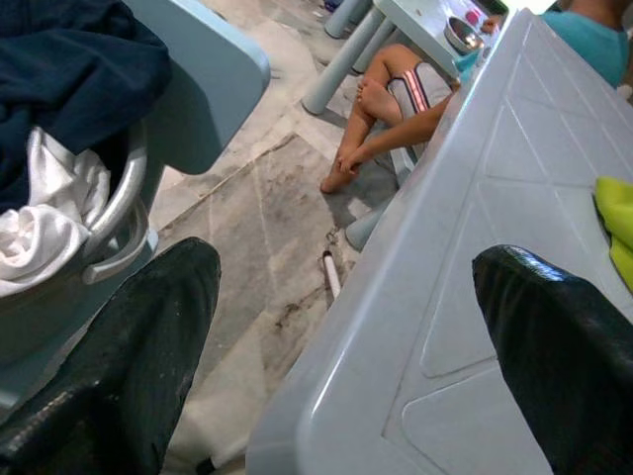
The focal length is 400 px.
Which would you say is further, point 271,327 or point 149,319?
point 271,327

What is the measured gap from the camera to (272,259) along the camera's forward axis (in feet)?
3.526

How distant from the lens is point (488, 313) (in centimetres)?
9.9

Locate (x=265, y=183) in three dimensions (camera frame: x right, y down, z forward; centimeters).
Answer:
(-15.2, -14.6, 118.5)

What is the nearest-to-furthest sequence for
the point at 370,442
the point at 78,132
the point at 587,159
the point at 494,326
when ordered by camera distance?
the point at 494,326 → the point at 370,442 → the point at 78,132 → the point at 587,159

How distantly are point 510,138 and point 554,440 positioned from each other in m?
0.325

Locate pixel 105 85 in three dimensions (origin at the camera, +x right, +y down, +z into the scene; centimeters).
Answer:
(-16.7, -11.6, 31.3)

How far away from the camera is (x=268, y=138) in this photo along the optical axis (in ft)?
4.195

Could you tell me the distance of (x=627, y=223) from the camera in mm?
338

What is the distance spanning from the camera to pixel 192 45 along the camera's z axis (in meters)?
0.400

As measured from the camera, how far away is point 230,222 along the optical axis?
1.070 m

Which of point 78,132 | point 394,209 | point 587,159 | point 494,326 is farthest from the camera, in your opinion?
point 587,159

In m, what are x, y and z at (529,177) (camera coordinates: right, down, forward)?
(0.176, -0.045, 0.326)

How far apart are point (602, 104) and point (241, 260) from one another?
0.808m

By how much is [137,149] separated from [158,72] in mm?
72

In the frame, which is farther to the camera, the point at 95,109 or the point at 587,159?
the point at 587,159

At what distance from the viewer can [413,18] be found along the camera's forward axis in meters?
1.134

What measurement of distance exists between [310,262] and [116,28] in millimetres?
843

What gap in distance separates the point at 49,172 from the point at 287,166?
977mm

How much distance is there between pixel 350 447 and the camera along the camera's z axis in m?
0.139

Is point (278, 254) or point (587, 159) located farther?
point (278, 254)

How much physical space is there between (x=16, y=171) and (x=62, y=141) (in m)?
0.039

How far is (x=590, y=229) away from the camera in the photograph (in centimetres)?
33.8
